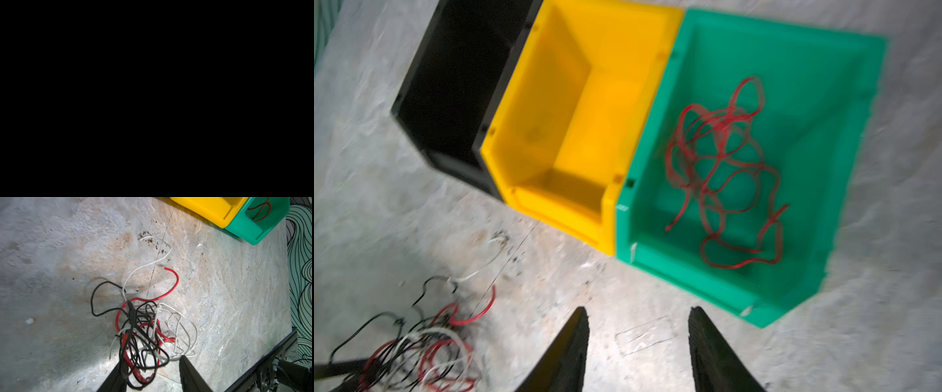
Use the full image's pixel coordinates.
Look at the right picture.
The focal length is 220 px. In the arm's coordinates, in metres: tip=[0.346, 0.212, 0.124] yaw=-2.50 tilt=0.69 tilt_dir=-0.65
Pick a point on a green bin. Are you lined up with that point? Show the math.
Green bin: at (841, 135)
Where the gripper would land, going straight down: (658, 281)
Error right in the picture ≈ 0.109 m
Error up in the picture ≈ 0.084 m
Picture right, in the arm's axes = (cos(yaw), sin(yaw)) = (cos(-2.50), sin(-2.50)) = (-0.801, -0.598)
Picture up, in the arm's axes = (-sin(yaw), cos(yaw)) = (0.598, -0.801)
Move = error right × picture right + error up × picture up = 0.109 × (-0.801, -0.598) + 0.084 × (0.598, -0.801) = (-0.037, -0.132) m
New position = tip + move = (0.346, 0.212) + (-0.037, -0.132) = (0.309, 0.080) m
Distance to move = √((-0.037)² + (-0.132)²) = 0.137 m
Lined up (within 0.02 m)? 0.137 ≥ 0.02, so no
